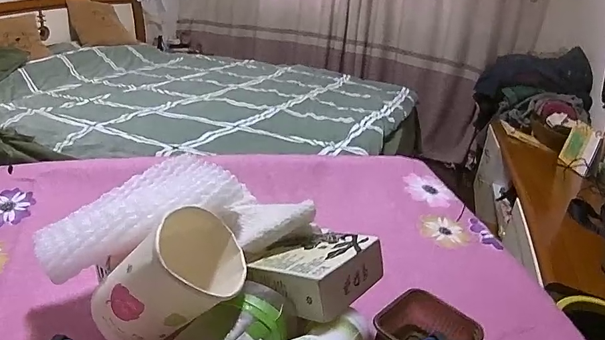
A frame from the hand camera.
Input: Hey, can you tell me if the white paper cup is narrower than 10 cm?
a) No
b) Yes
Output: b
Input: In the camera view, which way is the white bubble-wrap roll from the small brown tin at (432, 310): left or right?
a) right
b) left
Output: b
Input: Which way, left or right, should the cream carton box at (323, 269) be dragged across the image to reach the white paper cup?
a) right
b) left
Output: b
